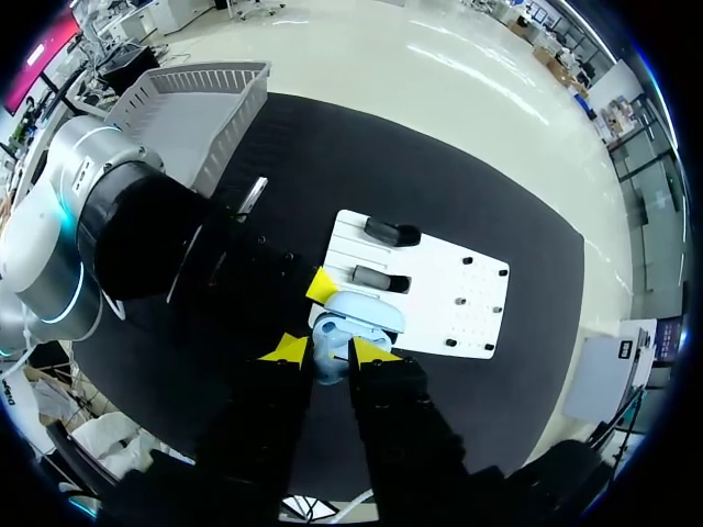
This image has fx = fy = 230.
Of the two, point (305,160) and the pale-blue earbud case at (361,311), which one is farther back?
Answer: It would be point (305,160).
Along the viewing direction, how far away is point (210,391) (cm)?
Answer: 24.6 cm or so.
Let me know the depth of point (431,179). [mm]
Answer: That's 323 mm.
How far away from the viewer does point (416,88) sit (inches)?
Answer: Around 14.1 in.
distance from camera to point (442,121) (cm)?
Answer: I'd say 35.0 cm.
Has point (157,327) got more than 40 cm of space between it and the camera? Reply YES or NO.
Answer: NO.
